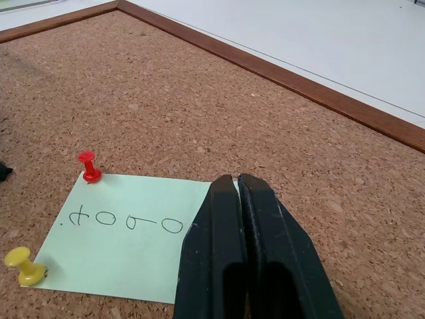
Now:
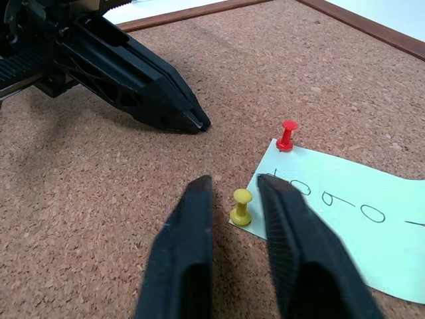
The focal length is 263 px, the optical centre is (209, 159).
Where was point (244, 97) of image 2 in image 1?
[57, 129]
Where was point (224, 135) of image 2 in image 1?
[28, 179]
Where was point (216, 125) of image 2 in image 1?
[20, 169]
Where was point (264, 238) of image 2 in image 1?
[61, 290]
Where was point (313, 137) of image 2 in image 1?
[124, 158]
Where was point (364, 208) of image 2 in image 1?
[164, 222]
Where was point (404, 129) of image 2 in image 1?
[208, 132]
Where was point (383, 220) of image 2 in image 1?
[181, 229]
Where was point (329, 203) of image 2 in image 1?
[132, 227]
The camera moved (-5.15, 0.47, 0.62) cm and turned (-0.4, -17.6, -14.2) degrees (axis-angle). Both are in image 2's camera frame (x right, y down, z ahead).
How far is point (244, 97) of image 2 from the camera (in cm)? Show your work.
In image 1: (57, 129)
Lens distortion: small
With the camera's turn undone = (57, 129) rotated by (0.4, 17.6, 14.2) degrees = (161, 107)
Shift in x = 161 − 244 = -83 px
Pixels from centre = 161 − 209 = -48 px
Depth = (focal length × move right − pixels from centre × move ahead) / shift = (263 × (-5.15) − (-48) × 0.62) / (-83) = (-1354.45 − (-29.76)) / (-83) = -1324.69 / (-83) = 16.0 cm
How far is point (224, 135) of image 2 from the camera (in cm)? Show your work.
In image 1: (28, 179)
Lens distortion: small
With the camera's turn undone = (28, 179) rotated by (0.4, 17.6, 14.2) degrees = (129, 145)
Shift in x = 129 − 224 = -95 px
Pixels from centre = 129 − 209 = -80 px
Depth = (focal length × move right − pixels from centre × move ahead) / shift = (263 × (-5.15) − (-80) × 0.62) / (-95) = (-1354.45 − (-49.6)) / (-95) = -1304.85 / (-95) = 13.7 cm
